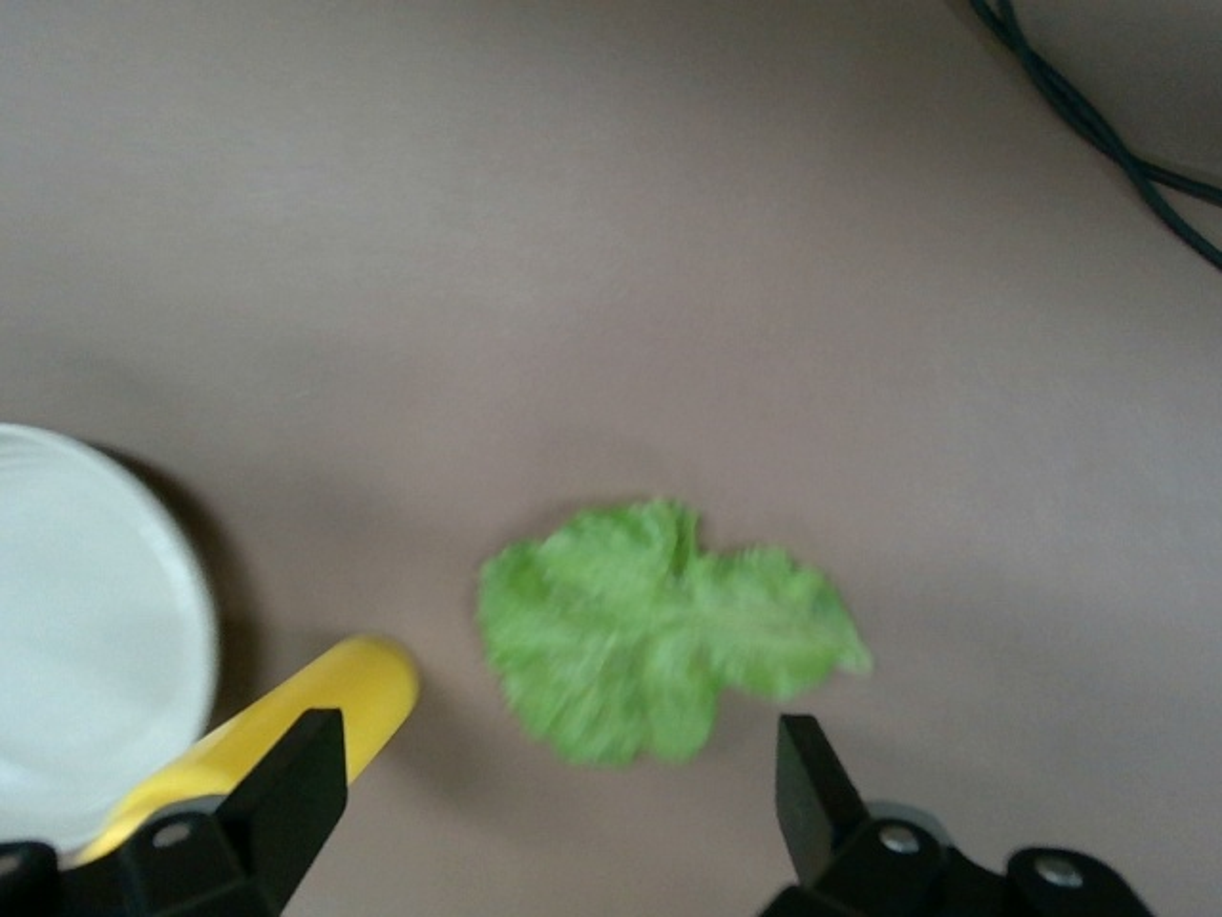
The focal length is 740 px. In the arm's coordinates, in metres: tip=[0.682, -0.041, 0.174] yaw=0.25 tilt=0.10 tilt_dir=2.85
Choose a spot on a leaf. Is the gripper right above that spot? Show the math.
Leaf: pixel (617, 629)
Going straight down, the gripper lands at: (618, 578)
Error right in the image: about -0.001 m
Error up in the image: about -0.024 m
Image right, in the arm's axes = (cos(yaw), sin(yaw)) = (cos(0.25), sin(0.25)) = (0.969, 0.247)
Image up, in the arm's axes = (-sin(yaw), cos(yaw)) = (-0.247, 0.969)
Move = error right * image right + error up * image up = -0.001 * (0.969, 0.247) + (-0.024) * (-0.247, 0.969) = (0.005, -0.024) m
Goal = tip + move = (0.682, -0.041) + (0.005, -0.024) = (0.687, -0.065) m
Distance to move = sqrt(0.005^2 + (-0.024)^2) = 0.025 m
Lined up (within 0.02 m)? 0.025 >= 0.02, so no
